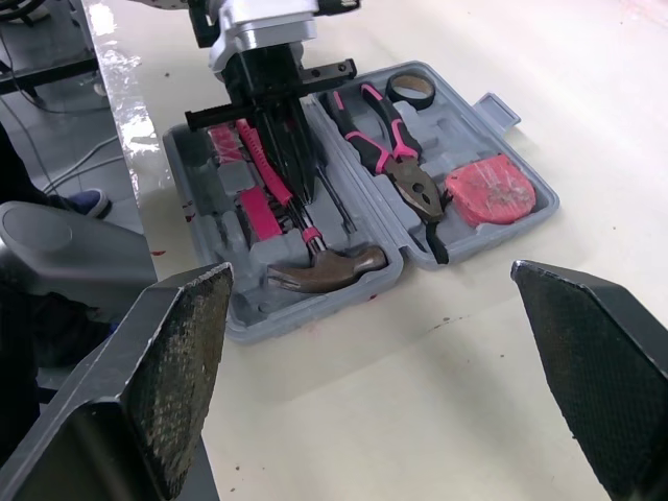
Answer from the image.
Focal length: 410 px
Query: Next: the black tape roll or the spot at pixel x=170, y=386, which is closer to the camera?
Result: the spot at pixel x=170, y=386
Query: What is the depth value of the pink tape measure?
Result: 29.0 centimeters
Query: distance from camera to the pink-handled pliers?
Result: 29.8 centimeters
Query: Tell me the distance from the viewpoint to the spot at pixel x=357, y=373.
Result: 23.9 centimeters
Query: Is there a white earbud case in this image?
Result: no
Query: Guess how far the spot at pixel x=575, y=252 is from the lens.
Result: 28.1 centimeters
